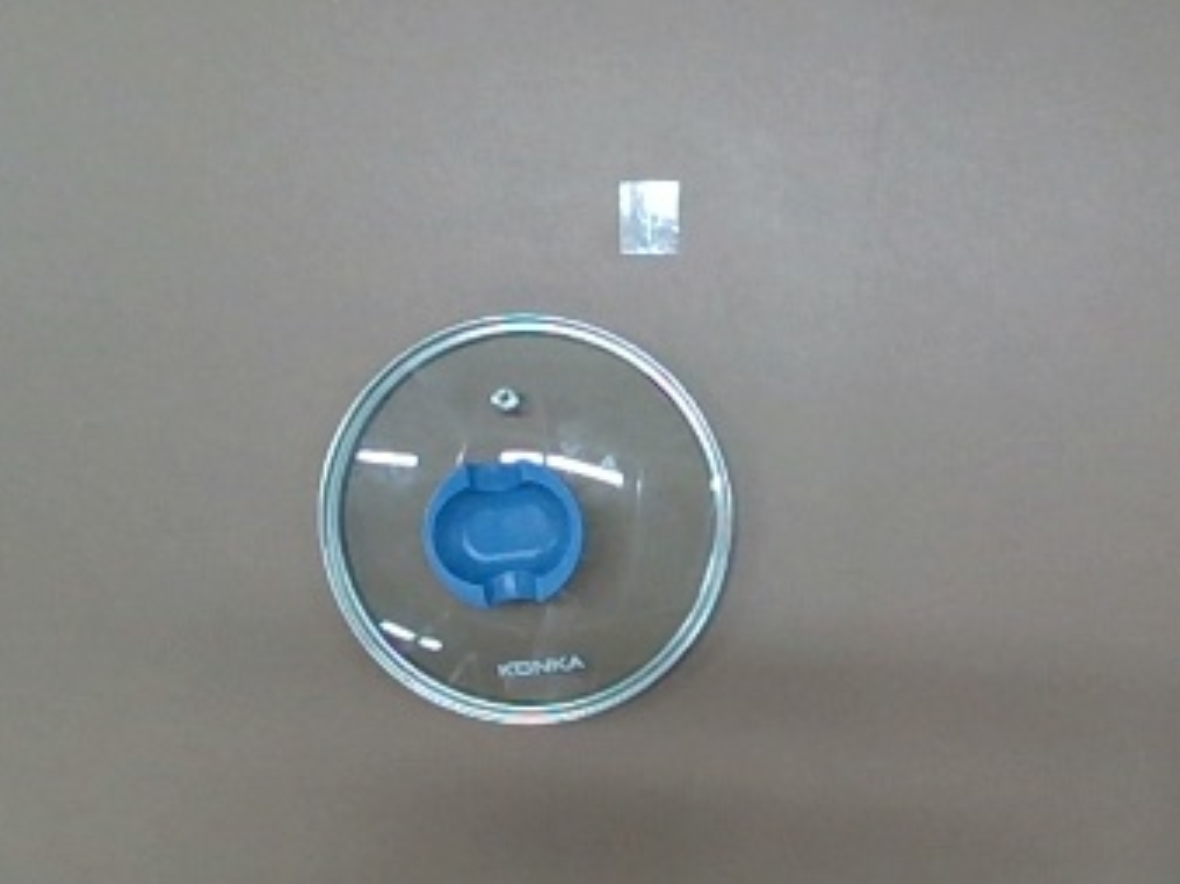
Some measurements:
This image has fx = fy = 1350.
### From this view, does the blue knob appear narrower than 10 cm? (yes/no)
Yes.

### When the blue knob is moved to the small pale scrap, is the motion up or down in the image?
Up.

